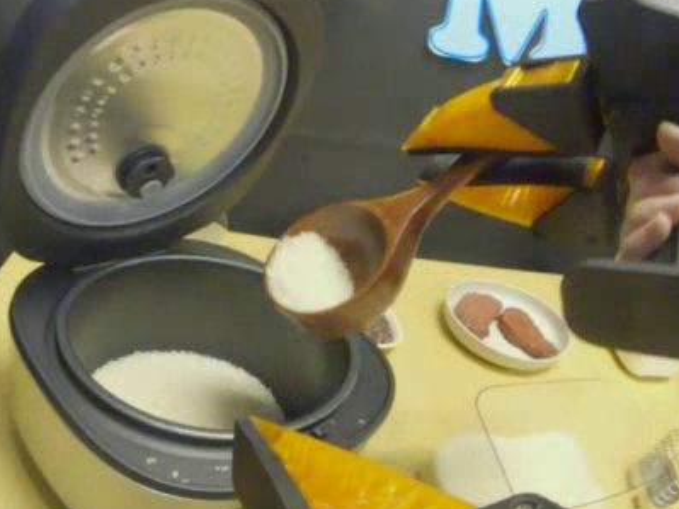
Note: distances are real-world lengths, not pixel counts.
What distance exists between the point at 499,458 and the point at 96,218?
501 mm

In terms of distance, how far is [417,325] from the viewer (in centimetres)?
78.1

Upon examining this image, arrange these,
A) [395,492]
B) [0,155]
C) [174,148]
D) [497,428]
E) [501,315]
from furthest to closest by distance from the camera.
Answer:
1. [501,315]
2. [497,428]
3. [174,148]
4. [0,155]
5. [395,492]

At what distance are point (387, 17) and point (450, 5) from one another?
124mm

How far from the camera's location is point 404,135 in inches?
35.79

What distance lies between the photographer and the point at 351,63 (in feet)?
2.666

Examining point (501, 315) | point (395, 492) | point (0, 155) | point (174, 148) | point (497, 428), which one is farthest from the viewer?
point (501, 315)

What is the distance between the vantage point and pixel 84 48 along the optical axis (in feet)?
0.815

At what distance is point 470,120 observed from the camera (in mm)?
256

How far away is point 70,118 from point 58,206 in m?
0.079

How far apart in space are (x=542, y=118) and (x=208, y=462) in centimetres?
26.1

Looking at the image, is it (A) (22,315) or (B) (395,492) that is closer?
(B) (395,492)

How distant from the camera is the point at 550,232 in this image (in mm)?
276

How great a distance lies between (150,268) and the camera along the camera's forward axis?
16.60 inches

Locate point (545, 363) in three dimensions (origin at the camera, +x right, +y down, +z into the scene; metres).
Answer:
(0.318, 0.181, 0.749)

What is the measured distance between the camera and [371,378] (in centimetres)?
38.7

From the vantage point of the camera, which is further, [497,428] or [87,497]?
[497,428]

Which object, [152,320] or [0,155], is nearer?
[0,155]

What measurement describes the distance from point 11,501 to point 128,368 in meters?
0.168

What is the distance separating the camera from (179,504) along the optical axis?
0.276 metres

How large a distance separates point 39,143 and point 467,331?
62.3cm

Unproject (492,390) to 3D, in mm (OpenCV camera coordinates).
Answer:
(218, 201, 687)

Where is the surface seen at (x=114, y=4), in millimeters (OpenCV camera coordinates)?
(-107, -147, 235)
